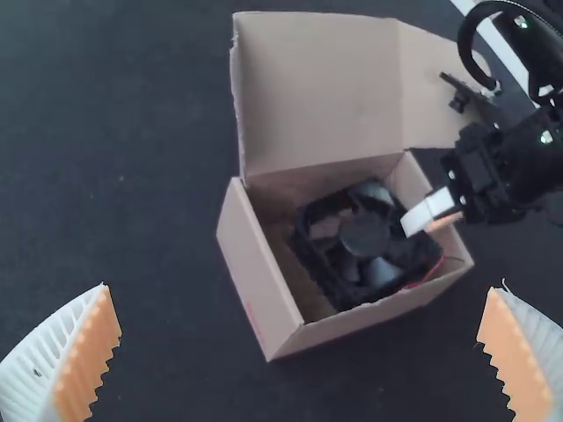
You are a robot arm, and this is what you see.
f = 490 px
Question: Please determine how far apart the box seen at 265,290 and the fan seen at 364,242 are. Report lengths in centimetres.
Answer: 9

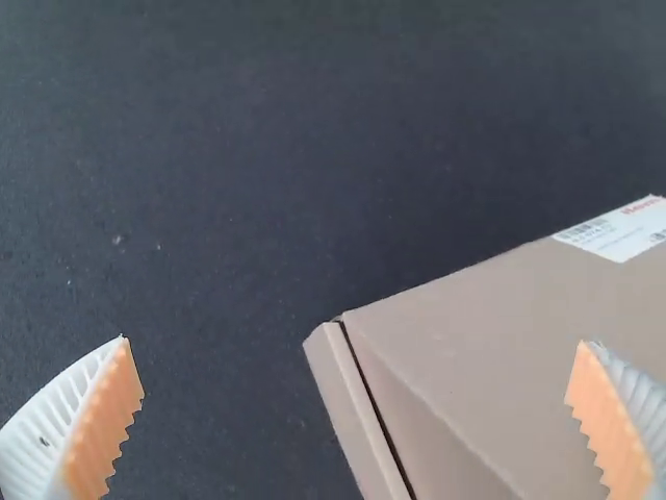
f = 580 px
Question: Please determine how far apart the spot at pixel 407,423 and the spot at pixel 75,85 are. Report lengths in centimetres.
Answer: 27

